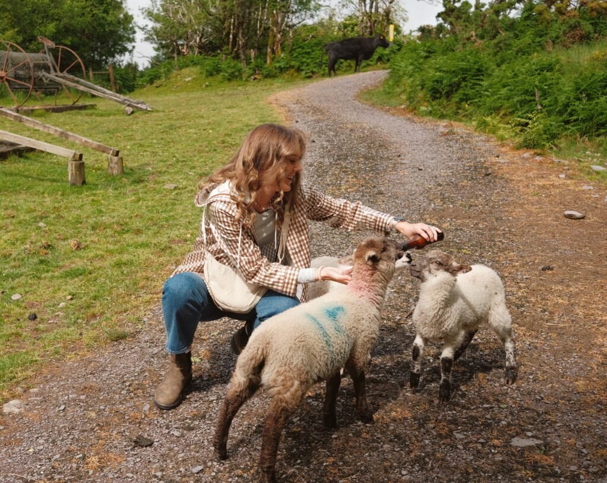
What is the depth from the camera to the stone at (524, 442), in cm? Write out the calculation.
Edge pixels: (511, 441), (542, 442)
True size across the view ≈ 18.9 cm
Size in the image = √((542 − 511)² + (442 − 441)²) = 31 px
Focal length ≈ 550 px
Depth = focal length × true size / size in the image = 550 × 18.9 / 31 = 335.3 cm
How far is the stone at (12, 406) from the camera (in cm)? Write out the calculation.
Edge pixels: (2, 406), (23, 406)
True size across the view ≈ 14.6 cm
Size in the image = 23 − 2 = 21 px
Depth = focal length × true size / size in the image = 550 × 14.6 / 21 = 382.4 cm
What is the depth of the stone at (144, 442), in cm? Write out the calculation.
Edge pixels: (133, 439), (153, 444)
True size across the view ≈ 12.9 cm
Size in the image = √((153 − 133)² + (444 − 439)²) = 21 px
Depth = focal length × true size / size in the image = 550 × 12.9 / 21 = 337.9 cm
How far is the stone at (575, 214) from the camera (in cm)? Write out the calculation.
Edge pixels: (563, 214), (585, 216)
True size across the view ≈ 31.0 cm
Size in the image = √((585 − 563)² + (216 − 214)²) = 22 px
Depth = focal length × true size / size in the image = 550 × 31.0 / 22 = 775.0 cm
